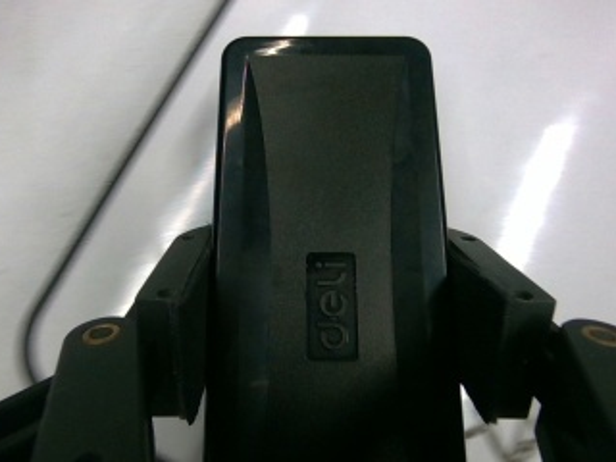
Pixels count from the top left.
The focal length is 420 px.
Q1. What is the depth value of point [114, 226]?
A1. 4.6 in

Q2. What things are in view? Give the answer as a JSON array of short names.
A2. ["black rectangular object marked deli", "black gripper fingers", "dark cable", "shiny pale surface"]

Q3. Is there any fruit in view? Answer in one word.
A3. No

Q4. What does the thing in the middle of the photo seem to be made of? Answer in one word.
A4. Plastic

